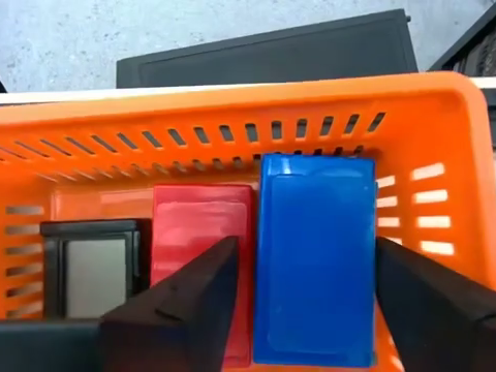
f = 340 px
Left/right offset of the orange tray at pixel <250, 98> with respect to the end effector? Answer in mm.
15 millimetres left.
